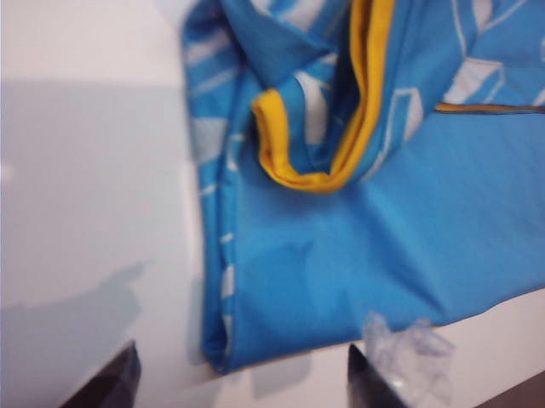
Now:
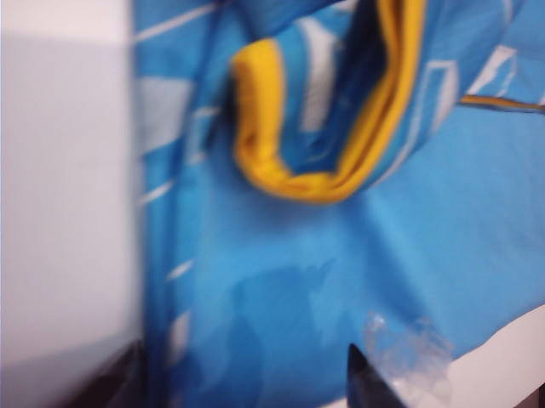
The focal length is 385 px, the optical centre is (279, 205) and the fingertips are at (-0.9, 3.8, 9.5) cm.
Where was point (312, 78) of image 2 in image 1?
[308, 110]
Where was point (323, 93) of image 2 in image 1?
[319, 119]
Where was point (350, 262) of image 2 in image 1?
[355, 239]
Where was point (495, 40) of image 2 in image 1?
[456, 66]
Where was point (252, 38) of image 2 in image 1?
[263, 88]
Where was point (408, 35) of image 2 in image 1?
[372, 77]
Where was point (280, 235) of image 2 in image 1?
[298, 218]
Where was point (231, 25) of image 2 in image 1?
[249, 80]
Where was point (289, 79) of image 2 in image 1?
[290, 112]
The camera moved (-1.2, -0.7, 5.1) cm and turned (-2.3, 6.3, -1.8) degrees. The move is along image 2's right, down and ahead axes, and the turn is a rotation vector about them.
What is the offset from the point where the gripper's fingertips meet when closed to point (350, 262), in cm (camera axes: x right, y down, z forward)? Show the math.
Match in image 1: (355, 239)
Lens distortion: small
With the camera's turn undone = (355, 239) rotated by (2.3, -6.3, 1.8) degrees = (311, 225)
Shift in x = 311 − 350 = -39 px
Pixels from centre = 311 − 279 = 32 px
Depth = (focal length × move right − pixels from centre × move ahead) ÷ shift = (385 × (-1.2) − 32 × 5.1) ÷ (-39) = (-462 − 163.2) ÷ (-39) = -625.2 ÷ (-39) = 16.0 cm
Right of the camera = (x − centre x) × depth ÷ focal length = (350 − 279) × 16.0 ÷ 385 = 3.0 cm
Down from the camera = (y − centre y) × depth ÷ focal length = (262 − 205) × 16.0 ÷ 385 = 2.4 cm
From the fingertips = (right, down, depth) − fingertips = (3.0, 2.4, 16.0) − (-0.9, 3.8, 9.5) = (3.9, -1.4, 6.5) cm
Between the fingers? no
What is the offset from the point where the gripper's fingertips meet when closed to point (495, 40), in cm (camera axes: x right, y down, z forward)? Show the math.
Match in image 1: (456, 66)
Lens distortion: small
With the camera's turn undone = (456, 66) rotated by (2.3, -6.3, 1.8) degrees = (413, 60)
Shift in x = 413 − 495 = -82 px
Pixels from centre = 413 − 279 = 134 px
Depth = (focal length × move right − pixels from centre × move ahead) ÷ shift = (385 × (-1.2) − 134 × 5.1) ÷ (-82) = (-462 − 683.4) ÷ (-82) = -1145.4 ÷ (-82) = 14.0 cm
Right of the camera = (x − centre x) × depth ÷ focal length = (495 − 279) × 14.0 ÷ 385 = 7.9 cm
Down from the camera = (y − centre y) × depth ÷ focal length = (40 − 205) × 14.0 ÷ 385 = -6.0 cm
From the fingertips = (right, down, depth) − fingertips = (7.9, -6.0, 14.0) − (-0.9, 3.8, 9.5) = (8.8, -9.8, 4.5) cm
Between the fingers? no
